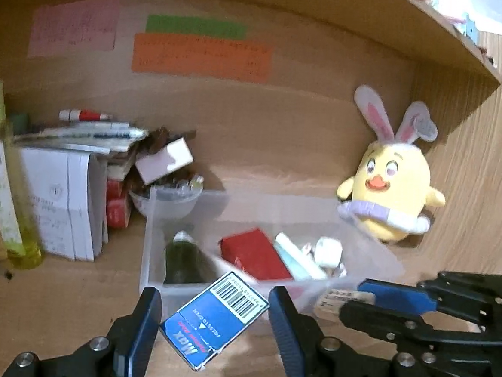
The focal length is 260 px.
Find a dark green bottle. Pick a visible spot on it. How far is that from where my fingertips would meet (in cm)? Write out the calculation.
Where the fingertips would meet: pixel (215, 295), depth ≈ 13.1 cm
Dark green bottle: pixel (185, 266), depth ≈ 25.1 cm
Ahead = object depth − fingertip depth = 25.1 − 13.1 = 12.0 cm
Right of the fingertips ≈ -2.9 cm
Down from the fingertips ≈ 0.4 cm
Straight-line distance = √(ahead² + right² + down²) = √(12.0² + (-2.9)² + 0.4²) = 12.4 cm
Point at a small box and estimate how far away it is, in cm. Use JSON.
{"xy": [212, 320], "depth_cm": 11.6}
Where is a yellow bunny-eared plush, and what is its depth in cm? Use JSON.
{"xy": [393, 174], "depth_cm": 35.1}
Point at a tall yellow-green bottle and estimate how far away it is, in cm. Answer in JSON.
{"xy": [4, 172], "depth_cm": 20.2}
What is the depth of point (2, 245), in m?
0.241
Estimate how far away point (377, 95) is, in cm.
36.8
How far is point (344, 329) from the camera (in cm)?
24.8
